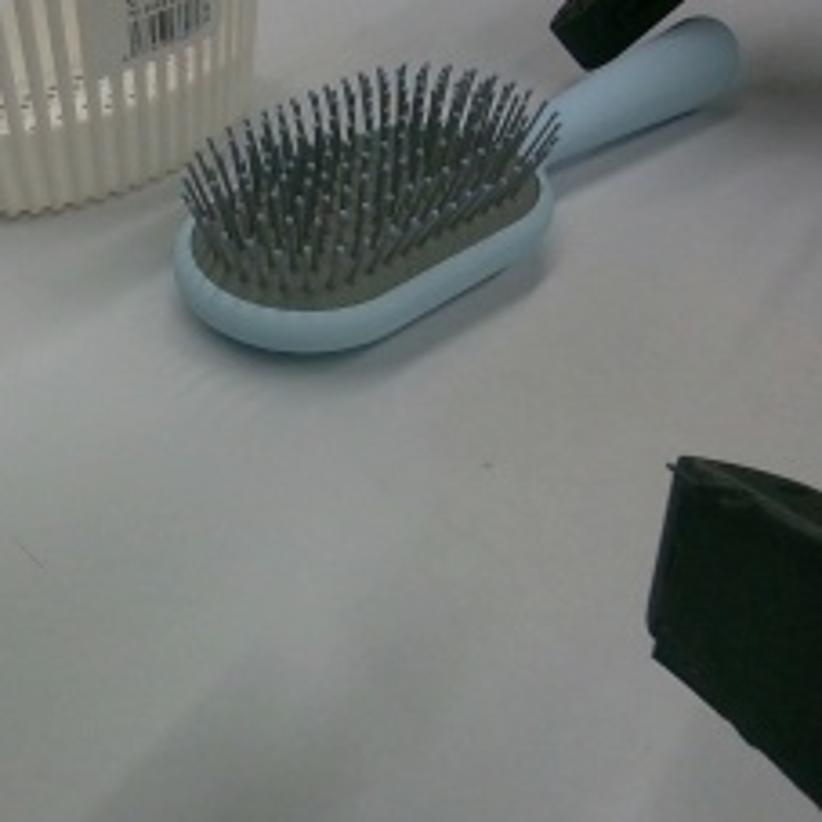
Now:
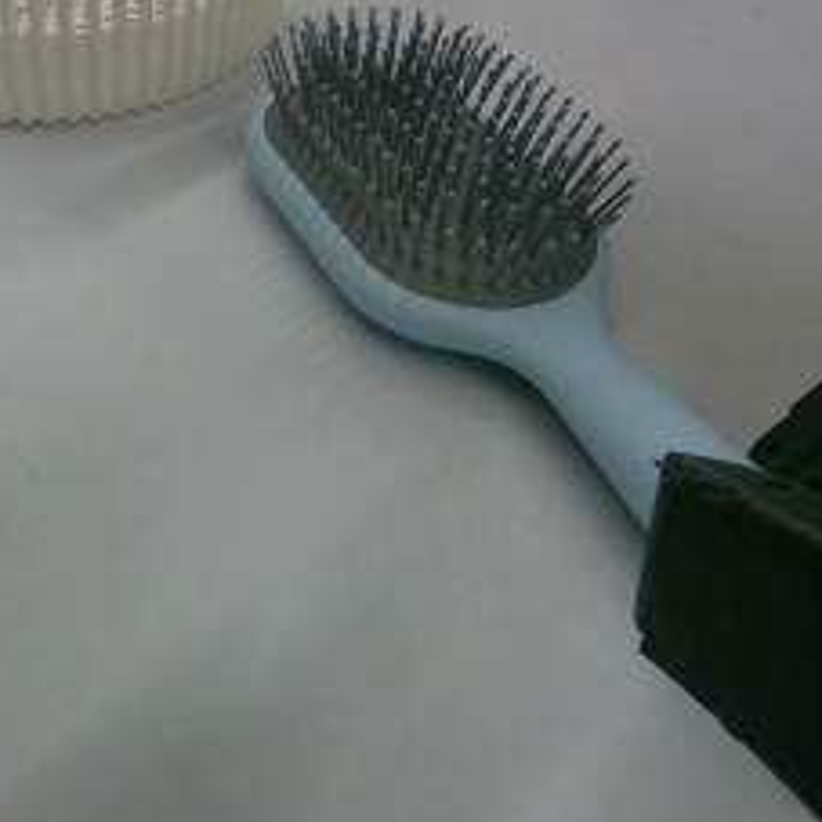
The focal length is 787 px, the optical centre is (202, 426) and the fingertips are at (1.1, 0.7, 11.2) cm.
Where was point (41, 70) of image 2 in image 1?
[24, 163]
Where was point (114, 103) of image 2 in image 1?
[96, 187]
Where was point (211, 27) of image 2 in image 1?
[185, 106]
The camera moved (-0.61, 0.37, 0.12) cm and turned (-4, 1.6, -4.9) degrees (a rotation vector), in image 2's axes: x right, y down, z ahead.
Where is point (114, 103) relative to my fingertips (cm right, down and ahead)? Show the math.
Same point in image 1: (96, 187)
Lens distortion: small
Corrected for the turn = (96, 187) rotated by (4, -1.6, 4.9) degrees = (94, 115)
Disparity in x = 94 - 114 = -20 px
Pixels from centre = 94 - 202 = -108 px
Depth = (focal length × move right - pixels from centre × move ahead) / disparity = (787 × (-0.61) - (-108) × 0.12) / (-20) = (-480.07 - (-12.96)) / (-20) = -467.11 / (-20) = 23.4 cm
Right of the camera = (x - centre x) × depth / focal length = (114 - 202) × 23.4 / 787 = -2.6 cm
Down from the camera = (y - centre y) × depth / focal length = (103 - 426) × 23.4 / 787 = -9.6 cm
From the fingertips = (right, down, depth) - fingertips = (-2.6, -9.6, 23.4) - (1.1, 0.7, 11.2) = (-3.7, -10.3, 12.2) cm
If I closed now, would that point be between the fingertips? no
